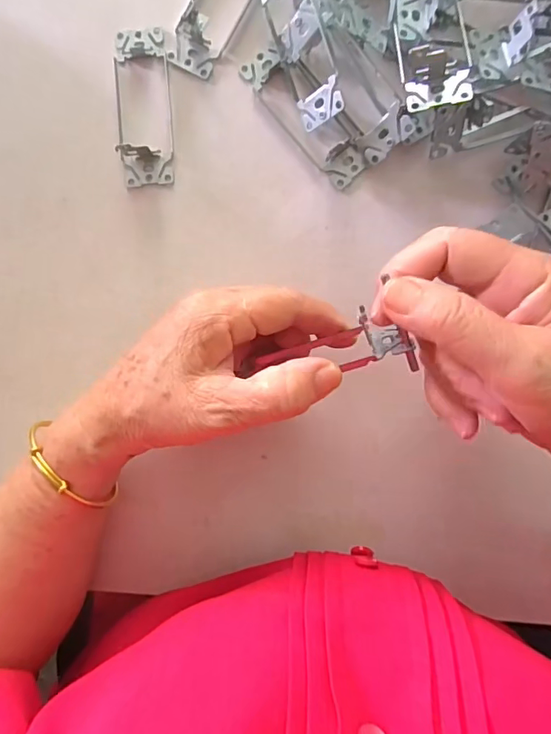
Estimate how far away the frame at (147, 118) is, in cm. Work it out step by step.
Edge pixels: (141, 29), (146, 186)
True size ≈ 10.4 cm
Size in the image = √((146 − 141)² + (186 − 29)²) = 157 px
Focal length ≈ 470 px
Depth = focal length × true size / size in the image = 470 × 10.4 / 157 = 31.1 cm
